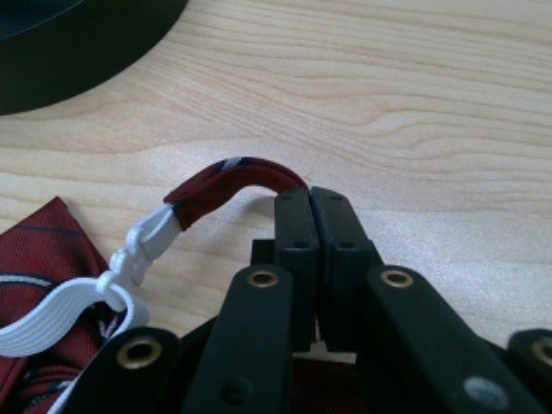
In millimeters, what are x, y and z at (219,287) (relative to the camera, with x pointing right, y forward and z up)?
(-16, 110, -24)

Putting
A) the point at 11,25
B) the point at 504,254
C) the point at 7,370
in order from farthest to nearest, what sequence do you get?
the point at 11,25
the point at 504,254
the point at 7,370

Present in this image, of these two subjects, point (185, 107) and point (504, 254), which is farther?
point (185, 107)

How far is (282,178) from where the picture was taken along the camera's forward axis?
9.7 centimetres

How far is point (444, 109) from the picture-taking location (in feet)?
0.430

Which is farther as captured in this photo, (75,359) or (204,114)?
(204,114)

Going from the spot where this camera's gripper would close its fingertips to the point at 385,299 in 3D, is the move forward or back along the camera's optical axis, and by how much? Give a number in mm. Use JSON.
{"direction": "back", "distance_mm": 49}

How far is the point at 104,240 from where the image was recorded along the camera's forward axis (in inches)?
4.66

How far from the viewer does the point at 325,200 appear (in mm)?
91

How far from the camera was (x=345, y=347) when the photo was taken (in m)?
0.080

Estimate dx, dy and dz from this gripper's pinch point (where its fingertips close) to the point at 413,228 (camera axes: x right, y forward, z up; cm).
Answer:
(3.3, 0.1, 0.0)

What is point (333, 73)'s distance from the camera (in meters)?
0.141

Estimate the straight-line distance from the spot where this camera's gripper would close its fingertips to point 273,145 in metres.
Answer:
0.034

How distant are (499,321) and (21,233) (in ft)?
0.430

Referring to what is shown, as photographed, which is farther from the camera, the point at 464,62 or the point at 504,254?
the point at 464,62

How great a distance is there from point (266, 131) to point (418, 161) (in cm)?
5.2

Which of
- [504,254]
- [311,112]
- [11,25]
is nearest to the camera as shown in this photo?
[504,254]

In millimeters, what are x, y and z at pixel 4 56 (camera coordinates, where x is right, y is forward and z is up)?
(-89, 122, 49)

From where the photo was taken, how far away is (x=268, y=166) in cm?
9.5

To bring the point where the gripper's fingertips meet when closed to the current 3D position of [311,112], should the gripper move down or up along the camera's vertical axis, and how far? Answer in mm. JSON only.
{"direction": "up", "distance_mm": 40}

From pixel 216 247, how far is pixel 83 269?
0.037m

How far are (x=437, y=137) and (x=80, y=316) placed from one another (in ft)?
0.390

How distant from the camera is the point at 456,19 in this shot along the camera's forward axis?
14.9 cm

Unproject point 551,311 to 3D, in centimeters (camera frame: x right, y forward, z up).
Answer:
(7.5, 10.1, -2.8)

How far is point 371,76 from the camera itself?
0.140m

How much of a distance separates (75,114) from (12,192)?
36 millimetres
